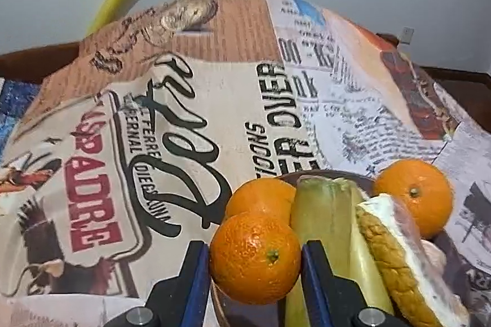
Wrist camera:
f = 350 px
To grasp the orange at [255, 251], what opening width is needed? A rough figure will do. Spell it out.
Three centimetres.
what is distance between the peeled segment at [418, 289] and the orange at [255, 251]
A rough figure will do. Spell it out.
Thirteen centimetres.
